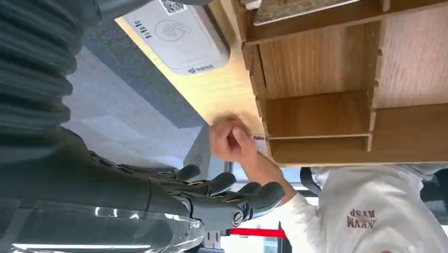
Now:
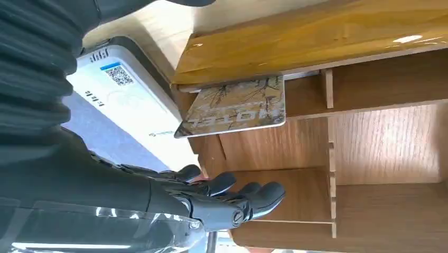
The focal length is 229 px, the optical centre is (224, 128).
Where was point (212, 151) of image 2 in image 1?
[258, 74]
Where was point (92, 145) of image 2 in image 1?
[107, 112]
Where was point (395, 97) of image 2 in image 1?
out of view
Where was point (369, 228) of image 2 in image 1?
[401, 143]
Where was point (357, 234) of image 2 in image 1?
[389, 148]
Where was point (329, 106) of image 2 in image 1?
[385, 9]
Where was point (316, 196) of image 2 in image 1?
[353, 114]
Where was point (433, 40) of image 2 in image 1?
out of view
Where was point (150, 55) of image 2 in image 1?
out of view
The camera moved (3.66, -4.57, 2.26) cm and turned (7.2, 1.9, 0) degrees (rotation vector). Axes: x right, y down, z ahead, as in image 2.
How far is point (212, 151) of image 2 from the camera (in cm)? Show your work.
Match in image 1: (258, 74)
Lens distortion: small
Without the rotation = (258, 74) rotated by (-7.2, -1.9, 0) degrees = (250, 104)
Disparity in y = 104 - 151 = -47 px
Pixels from centre = 104 - 128 = -24 px
Depth = (focal length * move down - pixels from centre * move ahead) / disparity = (229 * (-4.57) - (-24) * 2.26) / (-47) = (-1046.53 - (-54.24)) / (-47) = -992.29 / (-47) = 21.1 cm
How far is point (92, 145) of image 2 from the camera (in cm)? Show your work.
Match in image 1: (107, 112)
Lens distortion: small
Without the rotation = (107, 112) rotated by (-7.2, -1.9, 0) degrees = (97, 141)
Disparity in x = 97 - 92 = 5 px, too small to triangulate
Depth ~ 208.8 cm
